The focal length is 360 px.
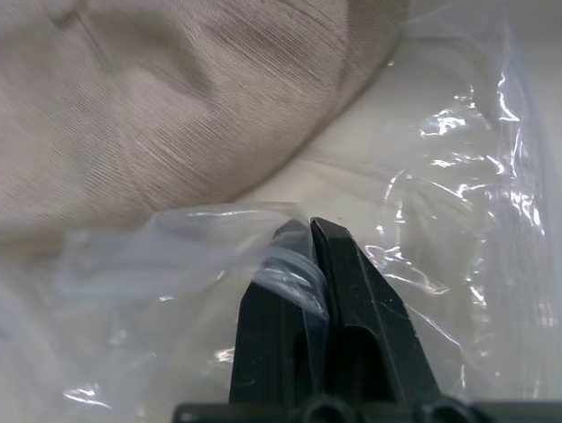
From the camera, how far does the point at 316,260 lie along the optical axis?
77 mm

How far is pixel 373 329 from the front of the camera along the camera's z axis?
0.061 m

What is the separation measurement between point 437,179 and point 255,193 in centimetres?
5.7

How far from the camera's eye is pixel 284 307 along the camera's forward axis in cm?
6.5

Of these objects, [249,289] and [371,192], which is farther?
[371,192]

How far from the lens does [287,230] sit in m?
0.085

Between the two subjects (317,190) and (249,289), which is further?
(317,190)

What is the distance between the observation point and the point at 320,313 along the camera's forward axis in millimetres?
66

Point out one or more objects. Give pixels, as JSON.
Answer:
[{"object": "crinkly clear plastic bag", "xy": [460, 186]}]

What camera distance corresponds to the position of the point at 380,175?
0.115 metres

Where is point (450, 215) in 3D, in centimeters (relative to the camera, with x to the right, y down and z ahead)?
(5.0, 0.1, 10.4)

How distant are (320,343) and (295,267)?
0.61 inches

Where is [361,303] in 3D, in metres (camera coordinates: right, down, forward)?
(0.015, 0.017, 0.065)

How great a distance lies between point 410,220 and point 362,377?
0.057 meters

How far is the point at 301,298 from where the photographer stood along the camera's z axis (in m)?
0.067

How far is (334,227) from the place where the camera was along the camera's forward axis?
0.286ft

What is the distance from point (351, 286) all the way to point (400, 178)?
0.185ft
